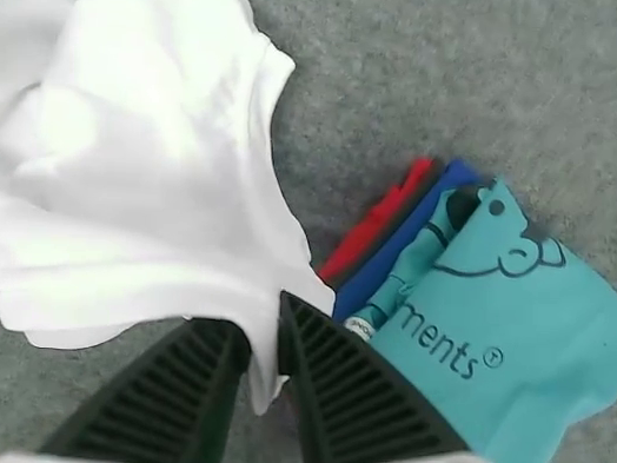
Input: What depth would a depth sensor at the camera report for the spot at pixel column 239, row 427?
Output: Roughly 32.0 cm.
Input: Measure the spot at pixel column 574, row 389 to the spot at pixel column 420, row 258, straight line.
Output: Roughly 10.7 cm.
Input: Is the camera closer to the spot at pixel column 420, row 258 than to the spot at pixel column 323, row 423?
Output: No.
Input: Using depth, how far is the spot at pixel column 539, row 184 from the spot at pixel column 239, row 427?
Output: Roughly 28.1 cm.
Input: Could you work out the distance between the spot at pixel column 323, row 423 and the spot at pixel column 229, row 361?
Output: Roughly 2.7 cm.
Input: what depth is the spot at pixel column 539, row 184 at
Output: Roughly 40.8 cm.
